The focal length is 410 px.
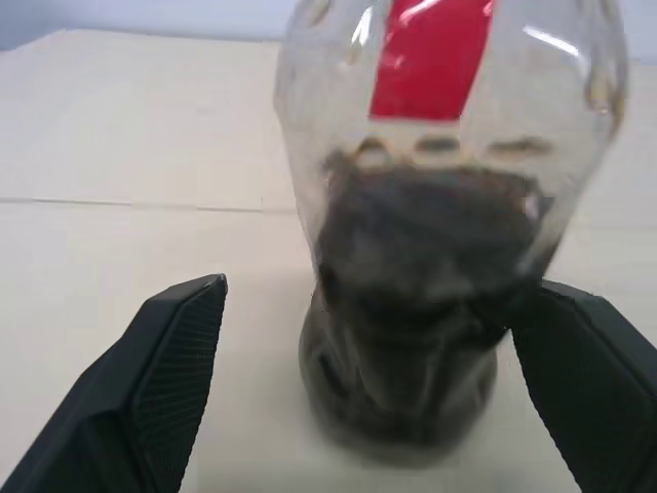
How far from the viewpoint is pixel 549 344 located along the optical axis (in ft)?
0.26

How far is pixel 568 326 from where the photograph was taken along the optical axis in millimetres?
73

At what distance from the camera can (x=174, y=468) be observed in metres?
0.07

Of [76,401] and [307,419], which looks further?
[307,419]

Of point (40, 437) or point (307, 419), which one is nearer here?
point (40, 437)

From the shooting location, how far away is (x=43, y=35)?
0.50 m

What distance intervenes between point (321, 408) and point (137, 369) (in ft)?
0.22

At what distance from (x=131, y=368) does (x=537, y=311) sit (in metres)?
0.07

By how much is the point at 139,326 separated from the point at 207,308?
0.02m

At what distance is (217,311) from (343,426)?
49 mm

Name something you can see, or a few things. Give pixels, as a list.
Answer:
- drink [411, 298]

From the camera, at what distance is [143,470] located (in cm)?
6.1

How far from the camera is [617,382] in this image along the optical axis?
0.207 ft

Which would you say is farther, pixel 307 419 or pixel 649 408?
pixel 307 419

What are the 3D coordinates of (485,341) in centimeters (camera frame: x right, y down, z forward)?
(3.2, 1.9, 8.2)

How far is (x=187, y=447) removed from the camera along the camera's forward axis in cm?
7.4

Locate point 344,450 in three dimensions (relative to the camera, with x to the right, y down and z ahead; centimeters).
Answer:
(0.4, 5.4, 10.8)

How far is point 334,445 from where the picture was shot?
0.355 ft
